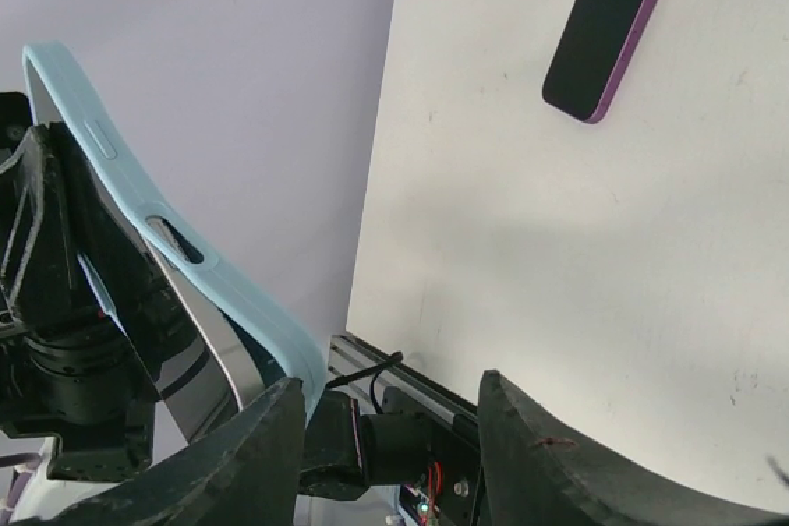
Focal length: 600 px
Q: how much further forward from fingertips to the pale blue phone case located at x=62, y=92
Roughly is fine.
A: Close to 8 cm.
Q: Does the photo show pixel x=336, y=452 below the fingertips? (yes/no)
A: Yes.
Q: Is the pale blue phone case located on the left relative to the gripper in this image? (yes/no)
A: Yes.
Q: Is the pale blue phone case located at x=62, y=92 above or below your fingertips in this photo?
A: In the photo, the pale blue phone case located at x=62, y=92 is above the fingertips.
